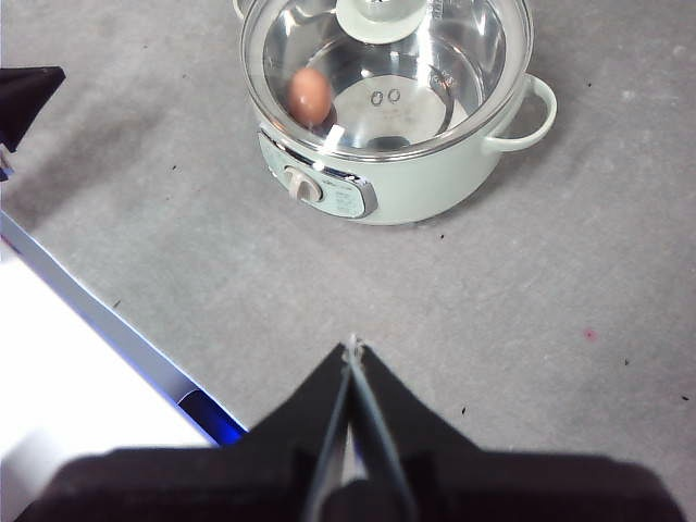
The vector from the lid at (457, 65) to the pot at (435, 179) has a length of fifteen centimetres.
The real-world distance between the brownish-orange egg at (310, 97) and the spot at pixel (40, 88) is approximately twenty-five centimetres.
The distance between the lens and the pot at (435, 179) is forty centimetres.
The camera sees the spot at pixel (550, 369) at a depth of forty-three centimetres.
